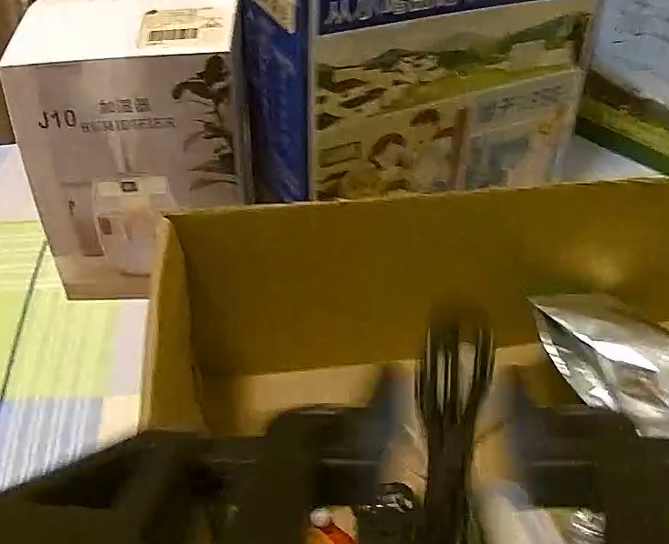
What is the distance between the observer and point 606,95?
0.558m

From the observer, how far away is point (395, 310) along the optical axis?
380mm

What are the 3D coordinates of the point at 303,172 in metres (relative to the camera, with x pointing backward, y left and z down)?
(-0.390, 0.019, -0.057)

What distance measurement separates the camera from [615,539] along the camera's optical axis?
0.215ft

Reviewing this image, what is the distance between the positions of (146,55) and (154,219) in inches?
4.30

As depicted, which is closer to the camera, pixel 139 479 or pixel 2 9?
pixel 139 479

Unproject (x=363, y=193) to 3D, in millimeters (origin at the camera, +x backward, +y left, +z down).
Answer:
(-419, -17, -49)

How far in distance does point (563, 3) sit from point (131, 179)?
29.0 centimetres

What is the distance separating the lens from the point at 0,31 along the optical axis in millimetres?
1324

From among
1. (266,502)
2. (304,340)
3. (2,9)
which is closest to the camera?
(266,502)

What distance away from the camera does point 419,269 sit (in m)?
0.360

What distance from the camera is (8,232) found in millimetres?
501

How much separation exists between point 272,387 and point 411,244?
0.126 m

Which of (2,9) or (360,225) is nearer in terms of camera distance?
(360,225)

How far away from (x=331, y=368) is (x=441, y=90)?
18.1cm

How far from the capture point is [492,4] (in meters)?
0.368

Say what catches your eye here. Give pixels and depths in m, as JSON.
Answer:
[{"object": "white humidifier carton", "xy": [131, 112], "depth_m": 0.354}, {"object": "tall dark-blue milk case", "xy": [440, 20], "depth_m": 0.360}, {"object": "silver foil pouch", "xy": [621, 367], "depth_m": 0.311}, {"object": "open cardboard box", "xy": [455, 255], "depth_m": 0.355}]

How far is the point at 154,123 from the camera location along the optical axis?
36.0 centimetres
